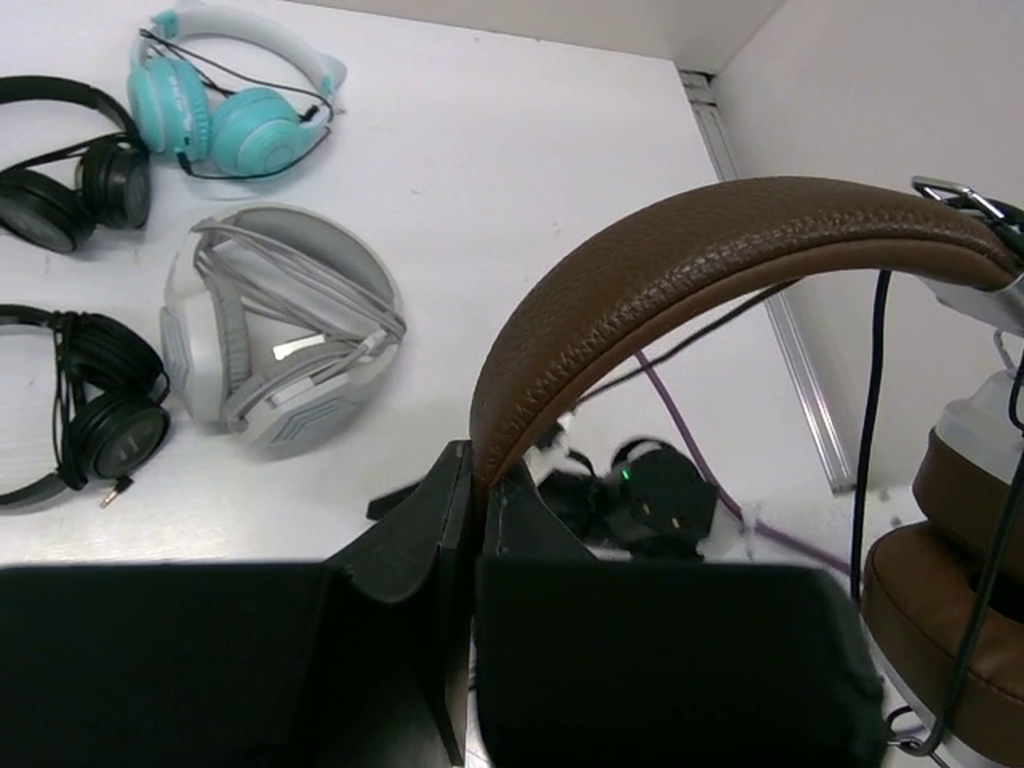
Prompt: So how far away from us is the light-grey headphones in this picture?
Response: Approx. 20.6 in

Prompt: So how far away from us is the brown headband in this picture?
Response: Approx. 3.9 in

Prompt: Judging by the image, how wide do you think the light-grey headphones is?
Response: Approx. 7.0 in

